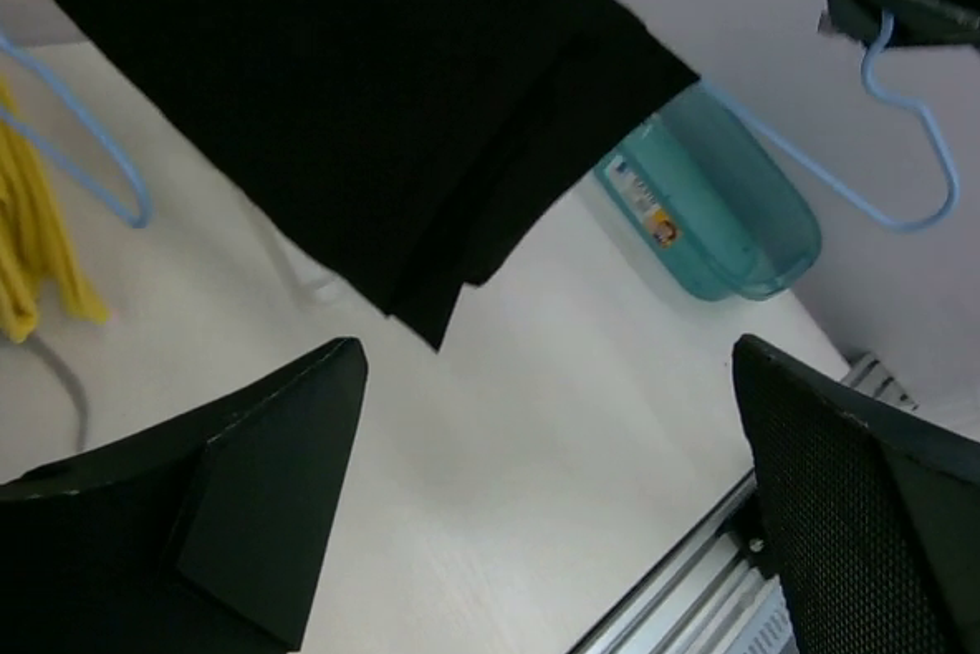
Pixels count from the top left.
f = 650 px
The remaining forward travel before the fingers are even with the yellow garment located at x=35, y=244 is 7in.
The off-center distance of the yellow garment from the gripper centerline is 12in to the left.
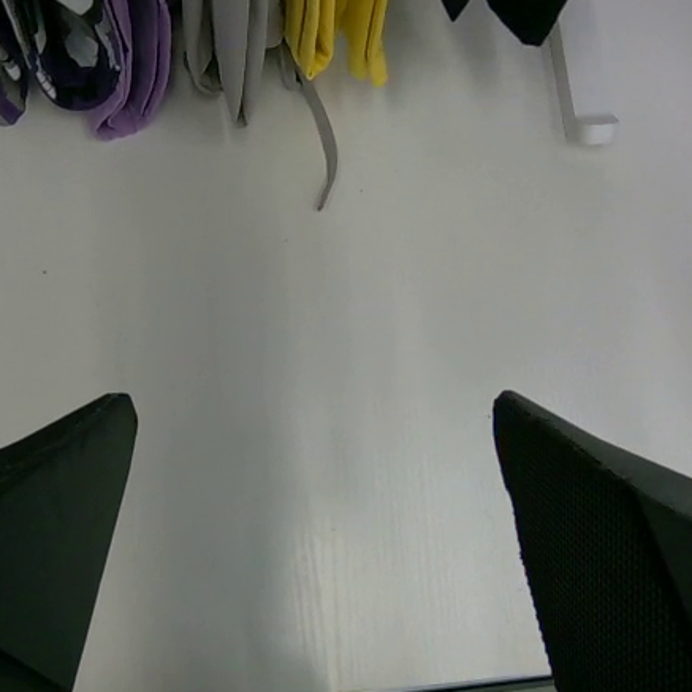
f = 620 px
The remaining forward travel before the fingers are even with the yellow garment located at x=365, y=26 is 12in.
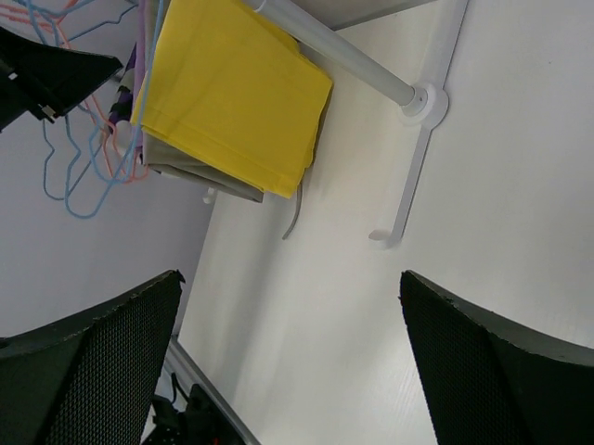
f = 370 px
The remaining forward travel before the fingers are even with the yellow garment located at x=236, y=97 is 15in.
